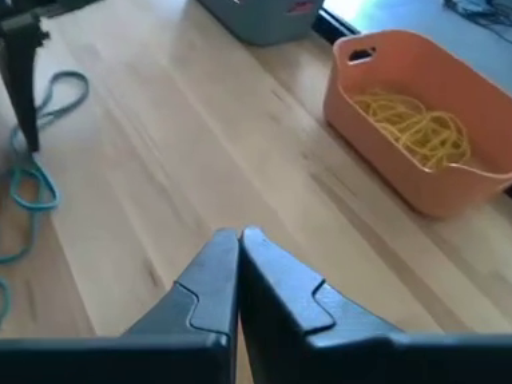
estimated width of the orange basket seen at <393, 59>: 0.157 meters
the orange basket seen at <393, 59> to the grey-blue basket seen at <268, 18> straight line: 0.116 meters
